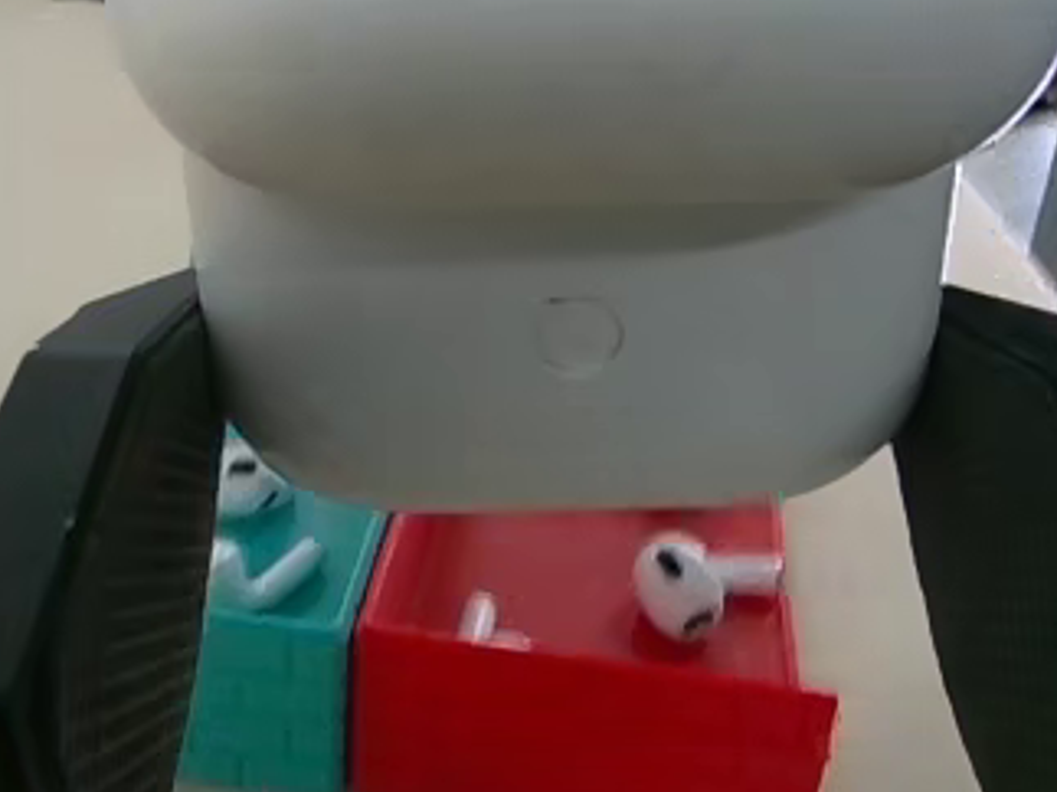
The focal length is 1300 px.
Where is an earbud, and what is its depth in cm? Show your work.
Location: (679, 580)
Endpoints: (708, 551), (708, 633)
Span in the image = 633 - 551 = 82 px
Physical span ≈ 1.6 cm
Distance from the camera = focal length * physical span / span in the image = 1300 * 1.6 / 82 = 25.4 cm
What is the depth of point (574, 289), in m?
0.084
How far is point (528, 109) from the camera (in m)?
0.073
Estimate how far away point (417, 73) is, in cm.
7.2
